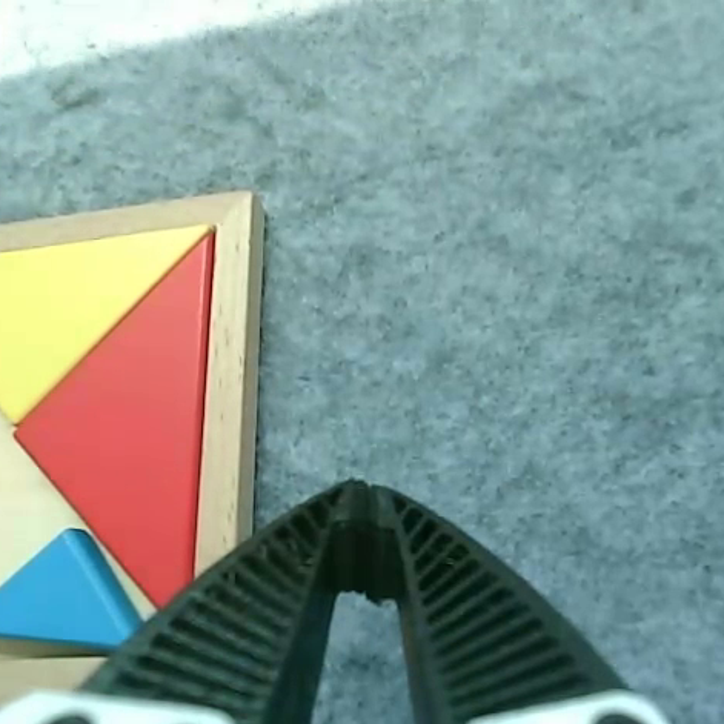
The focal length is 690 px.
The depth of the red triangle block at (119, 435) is 16 cm.
